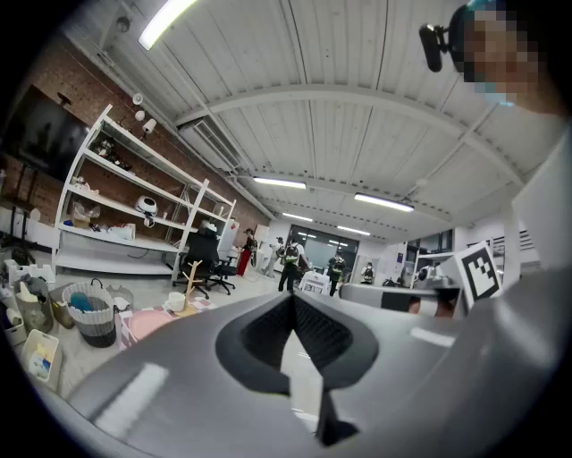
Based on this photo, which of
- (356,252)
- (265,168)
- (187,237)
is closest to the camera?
(187,237)

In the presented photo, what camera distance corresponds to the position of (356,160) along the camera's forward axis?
1981 mm

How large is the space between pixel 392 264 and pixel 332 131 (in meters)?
6.140

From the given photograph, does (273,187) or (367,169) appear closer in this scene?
(367,169)

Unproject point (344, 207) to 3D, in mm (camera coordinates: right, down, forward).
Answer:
(1732, -603, 4007)

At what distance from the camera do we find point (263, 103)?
54.59 inches

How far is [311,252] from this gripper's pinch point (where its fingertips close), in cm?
551.7

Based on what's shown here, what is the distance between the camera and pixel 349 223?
4.918 metres

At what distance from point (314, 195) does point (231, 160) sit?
2.372m

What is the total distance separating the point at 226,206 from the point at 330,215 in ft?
11.439

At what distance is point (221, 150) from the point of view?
2.264 m

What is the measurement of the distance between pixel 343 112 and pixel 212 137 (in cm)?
214.7

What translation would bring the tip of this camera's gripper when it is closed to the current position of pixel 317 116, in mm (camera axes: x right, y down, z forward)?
(363, -1491, 1327)

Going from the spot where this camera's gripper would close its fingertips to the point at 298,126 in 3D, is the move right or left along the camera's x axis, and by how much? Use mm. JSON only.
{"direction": "right", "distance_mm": 121}

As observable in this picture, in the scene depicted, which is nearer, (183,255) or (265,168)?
(183,255)

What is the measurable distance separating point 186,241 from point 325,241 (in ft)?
15.753

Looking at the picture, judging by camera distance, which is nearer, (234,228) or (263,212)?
(234,228)

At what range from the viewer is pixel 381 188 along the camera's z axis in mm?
2411

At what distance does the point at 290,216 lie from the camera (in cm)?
557.6

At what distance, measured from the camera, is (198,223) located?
2896mm

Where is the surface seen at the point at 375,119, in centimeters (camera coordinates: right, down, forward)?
(103.8, -129.5, 118.3)

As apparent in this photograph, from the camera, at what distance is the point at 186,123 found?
5.680ft

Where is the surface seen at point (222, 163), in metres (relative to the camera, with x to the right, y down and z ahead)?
(-1.483, -1.417, 2.629)

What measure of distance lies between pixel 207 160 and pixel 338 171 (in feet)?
9.360

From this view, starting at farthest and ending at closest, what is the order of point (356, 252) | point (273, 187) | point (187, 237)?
point (356, 252) > point (273, 187) > point (187, 237)

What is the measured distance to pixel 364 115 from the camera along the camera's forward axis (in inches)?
47.45

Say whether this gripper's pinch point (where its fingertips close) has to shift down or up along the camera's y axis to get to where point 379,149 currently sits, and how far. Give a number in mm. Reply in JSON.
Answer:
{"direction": "up", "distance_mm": 1190}
